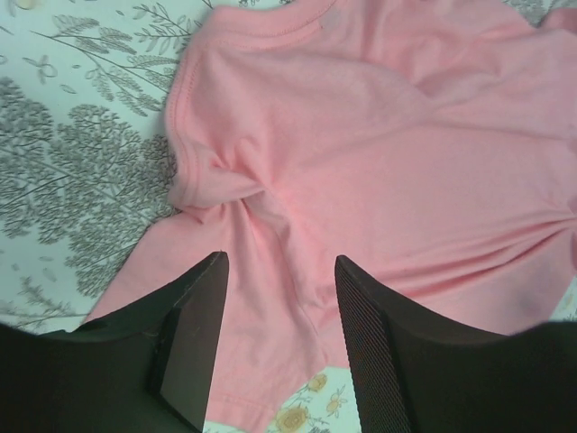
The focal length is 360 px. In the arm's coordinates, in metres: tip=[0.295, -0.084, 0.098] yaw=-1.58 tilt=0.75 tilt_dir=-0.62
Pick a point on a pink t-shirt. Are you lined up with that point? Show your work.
Pink t-shirt: pixel (393, 134)
Spot straight below the gripper: (214, 212)
Offset right in the image ≈ 0.144 m
Offset up in the image ≈ 0.046 m
Image right, in the arm's axes = (cos(yaw), sin(yaw)) = (cos(-1.58), sin(-1.58)) = (-0.009, -1.000)
Image up, in the arm's axes = (-sin(yaw), cos(yaw)) = (1.000, -0.009)
Move = offset right × image right + offset up × image up = 0.144 × (-0.009, -1.000) + 0.046 × (1.000, -0.009) = (0.045, -0.144) m
New position = tip + move = (0.295, -0.084) + (0.045, -0.144) = (0.340, -0.228) m
Length of the move = √(0.045² + (-0.144)²) = 0.151 m
Lined up (within 0.02 m)? 0.151 ≥ 0.02, so no
